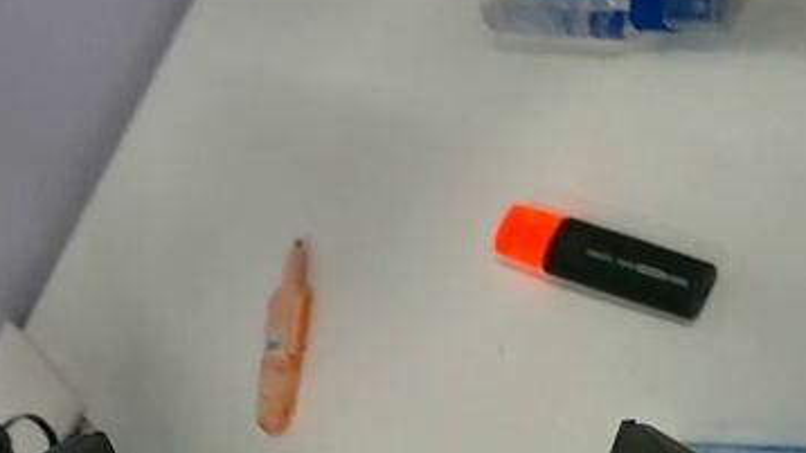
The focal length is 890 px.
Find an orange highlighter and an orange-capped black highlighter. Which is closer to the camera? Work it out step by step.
Orange highlighter: at (287, 321), depth ≈ 50.0 cm
Orange-capped black highlighter: at (581, 253), depth ≈ 38.0 cm
Depths: 38.0 < 50.0
Closer to the camera: orange-capped black highlighter
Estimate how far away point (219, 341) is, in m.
0.558
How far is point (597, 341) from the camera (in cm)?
38.0
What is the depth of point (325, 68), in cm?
57.8
